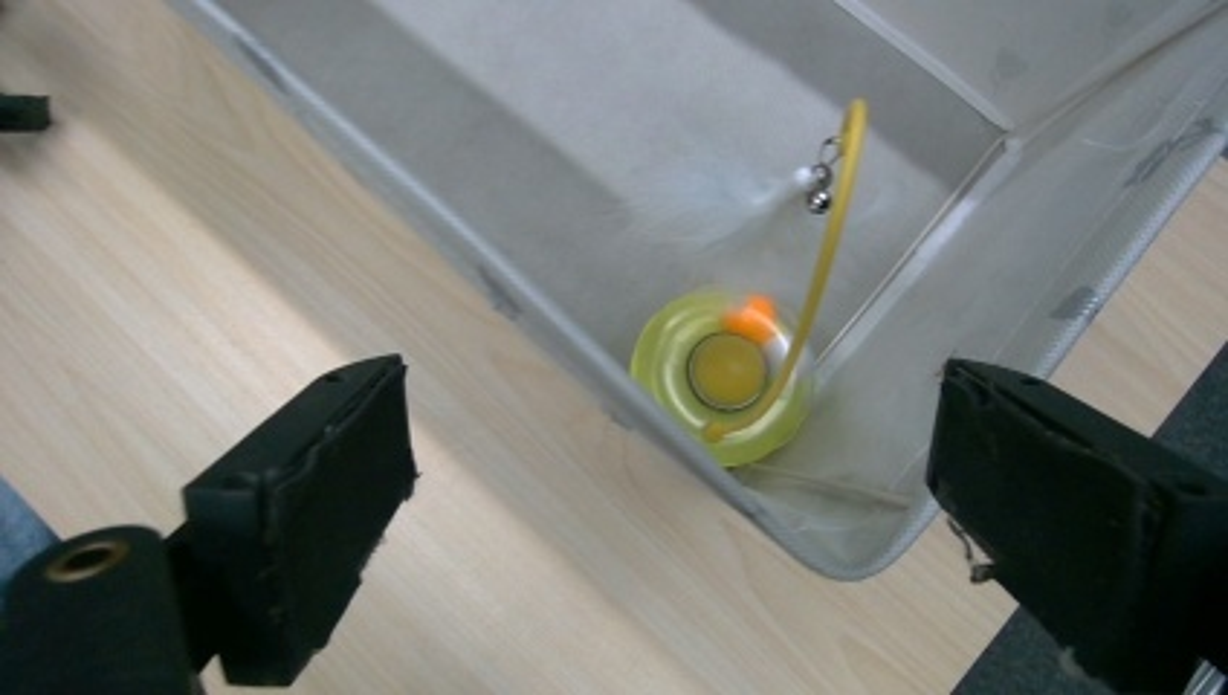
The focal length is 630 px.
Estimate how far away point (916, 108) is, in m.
0.363
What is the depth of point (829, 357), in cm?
34.7
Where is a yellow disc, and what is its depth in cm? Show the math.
Position in the image: (728, 369)
Edges: (690, 372), (766, 372)
Apparent size = 766 − 690 = 76 px
True size ≈ 3.6 cm
Distance = focal length × true size ÷ apparent size = 630 × 3.6 ÷ 76 = 29.8 cm
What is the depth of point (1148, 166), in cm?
18.3
